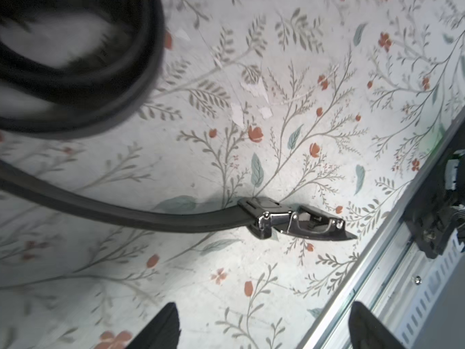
Suppose the belt @ [113, 209] is centered in the frame; which way should the camera turn to center the loose coil @ [42, 67] instead, right or left?
left

Which side should I shove the loose coil @ [42, 67] from, right or left, so it slides out of the frame across the more distant side edge?
left

With y measured upward from the image's bottom edge, is the y of the belt @ [113, 209] greater than the y of the loose coil @ [42, 67]?
no

For a loop over y counting up from 0 in top-left-origin pixel coordinates, which is reached first, the loose coil @ [42, 67] or the belt @ [113, 209]?
the loose coil

